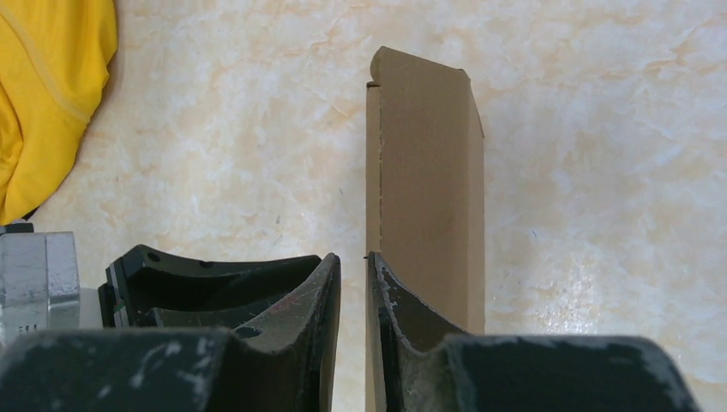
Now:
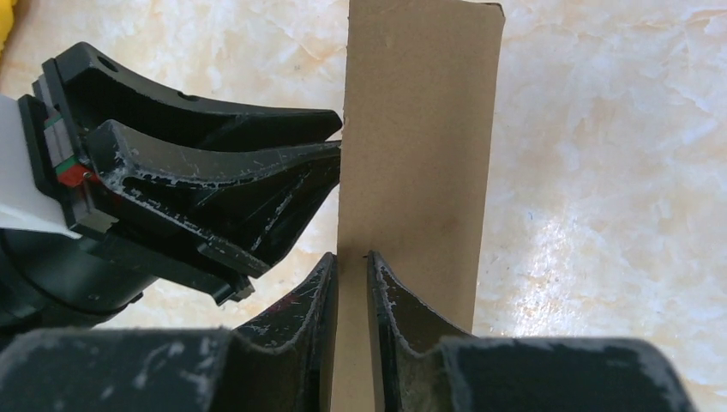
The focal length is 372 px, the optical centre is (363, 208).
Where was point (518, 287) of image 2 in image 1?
[530, 299]
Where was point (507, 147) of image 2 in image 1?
[508, 177]
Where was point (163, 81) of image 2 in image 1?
[217, 139]
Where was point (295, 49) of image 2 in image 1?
[327, 108]
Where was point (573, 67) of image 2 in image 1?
[557, 110]
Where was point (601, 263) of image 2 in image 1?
[601, 273]
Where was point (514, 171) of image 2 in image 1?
[517, 197]
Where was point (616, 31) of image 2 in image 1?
[588, 80]
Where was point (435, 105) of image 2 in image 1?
[441, 133]
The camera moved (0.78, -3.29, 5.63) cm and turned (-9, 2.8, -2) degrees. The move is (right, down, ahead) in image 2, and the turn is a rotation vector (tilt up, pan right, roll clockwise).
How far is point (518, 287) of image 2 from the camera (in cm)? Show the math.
Same point in image 1: (530, 299)
Lens distortion: small
Without the rotation = (530, 299) rotated by (9, -2.8, 2) degrees = (502, 243)
Parallax in y = 243 − 287 = -44 px
Pixels from centre = 243 − 208 = 35 px
Depth = (focal length × move down − pixels from centre × move ahead) / parallax = (372 × (-3.29) − 35 × 5.63) / (-44) = (-1223.88 − 197.05) / (-44) = -1420.93 / (-44) = 32.3 cm
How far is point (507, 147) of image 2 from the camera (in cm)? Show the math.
Same point in image 1: (508, 177)
Lens distortion: small
Without the rotation = (508, 177) rotated by (9, -2.8, 2) degrees = (493, 123)
Parallax in y = 123 − 147 = -24 px
Pixels from centre = 123 − 208 = -85 px
Depth = (focal length × move down − pixels from centre × move ahead) / parallax = (372 × (-3.29) − (-85) × 5.63) / (-24) = (-1223.88 − (-478.55)) / (-24) = -745.33 / (-24) = 31.1 cm
